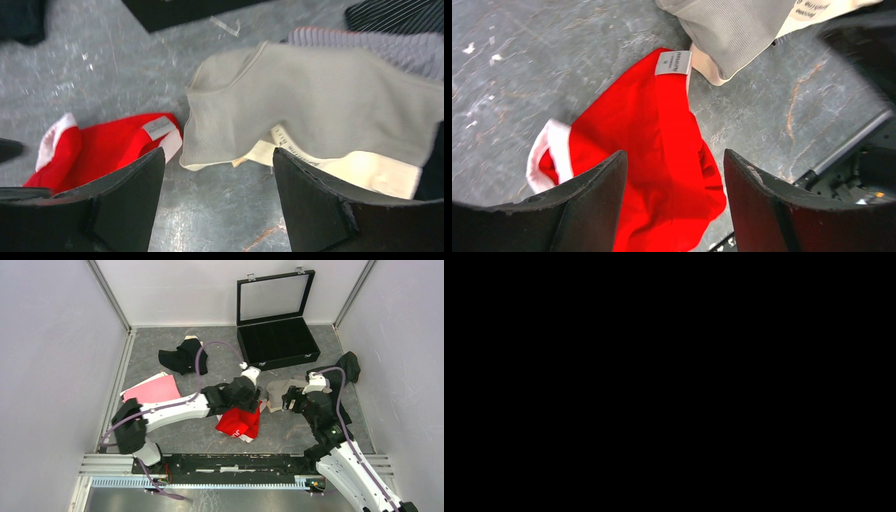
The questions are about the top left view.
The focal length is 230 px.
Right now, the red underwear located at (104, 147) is 22.3 centimetres from the gripper tips.
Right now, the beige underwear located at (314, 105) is 11.5 centimetres from the gripper tips.
